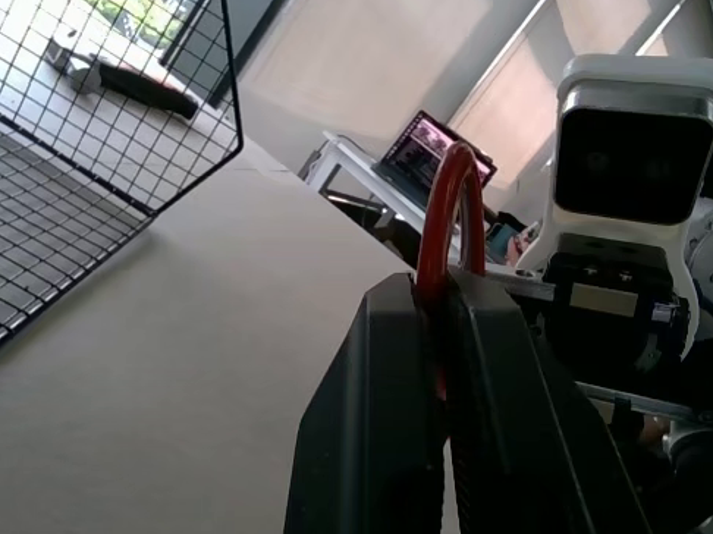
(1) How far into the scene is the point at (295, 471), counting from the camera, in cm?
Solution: 7 cm.
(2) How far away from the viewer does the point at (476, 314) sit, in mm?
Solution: 76 mm.
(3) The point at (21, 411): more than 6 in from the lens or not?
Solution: Yes.
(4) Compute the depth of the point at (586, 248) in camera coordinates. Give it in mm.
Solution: 178 mm.
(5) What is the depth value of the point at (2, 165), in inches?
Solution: 12 in.
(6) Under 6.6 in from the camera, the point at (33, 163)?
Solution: No.
